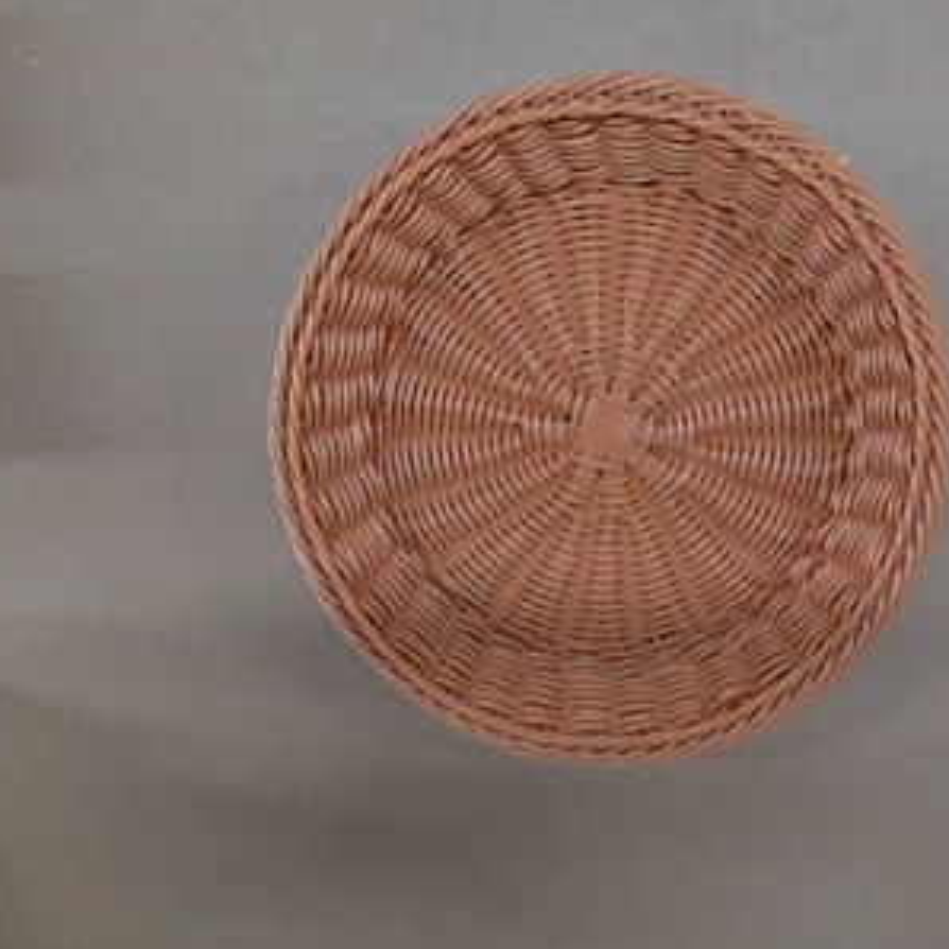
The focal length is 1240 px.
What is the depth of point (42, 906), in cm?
65.8
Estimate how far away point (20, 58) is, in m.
0.555
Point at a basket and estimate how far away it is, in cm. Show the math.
Pixel: (613, 399)
Edges: (371, 661), (853, 179)
Size in pixels = √((853 - 371)² + (661 - 179)²) = 682 px
Physical size ≈ 29.0 cm
Depth = focal length × physical size / size in pixels = 1240 × 29.0 / 682 = 52.7 cm
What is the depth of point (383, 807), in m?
0.637
